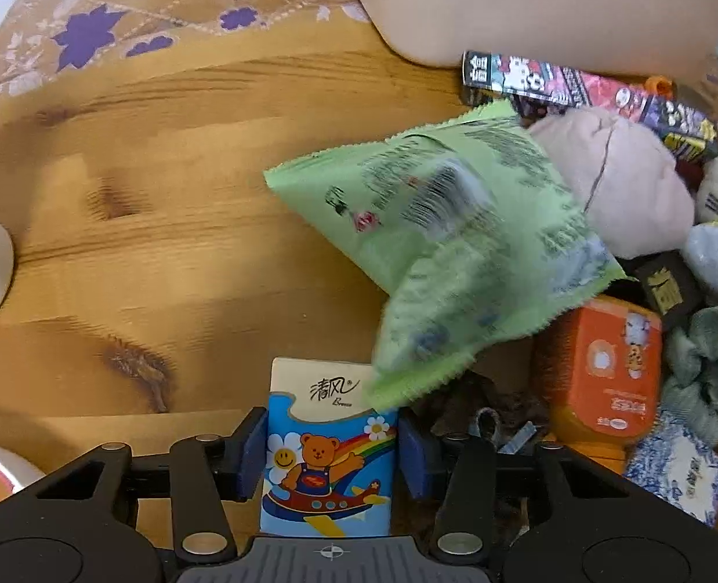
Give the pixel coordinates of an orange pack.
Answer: (x=604, y=370)
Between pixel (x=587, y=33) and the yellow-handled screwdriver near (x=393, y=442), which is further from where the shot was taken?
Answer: Yellow-handled screwdriver not found
